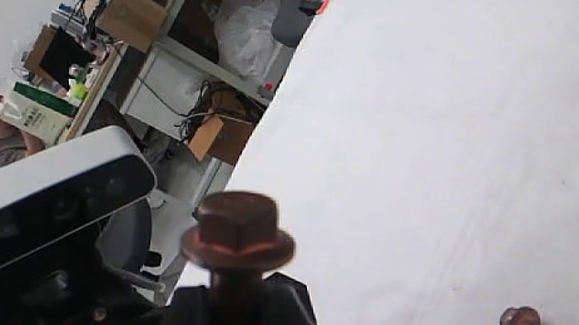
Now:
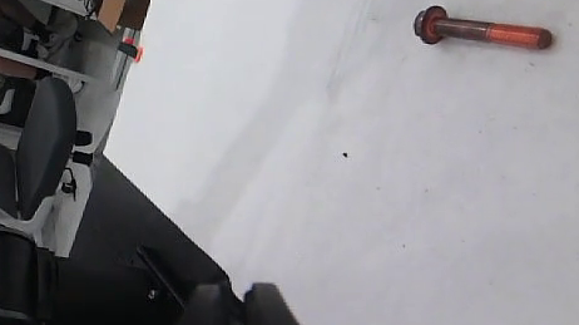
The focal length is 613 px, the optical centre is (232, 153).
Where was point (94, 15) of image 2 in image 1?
[186, 142]
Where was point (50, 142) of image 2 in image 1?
[123, 257]
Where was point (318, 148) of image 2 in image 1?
out of view
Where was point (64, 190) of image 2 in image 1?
hidden
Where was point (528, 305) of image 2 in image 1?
out of view
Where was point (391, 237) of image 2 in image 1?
out of view
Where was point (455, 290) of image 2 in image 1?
out of view
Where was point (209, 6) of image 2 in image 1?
[287, 203]
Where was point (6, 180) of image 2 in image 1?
hidden
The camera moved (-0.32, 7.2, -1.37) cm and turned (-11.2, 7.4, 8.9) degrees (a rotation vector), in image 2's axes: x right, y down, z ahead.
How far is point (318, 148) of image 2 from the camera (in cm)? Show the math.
In image 1: out of view, so can't triangulate
Depth ≈ 40.0 cm
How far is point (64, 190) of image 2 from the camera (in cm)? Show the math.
In image 1: hidden, so can't triangulate
Depth ≈ 283.5 cm
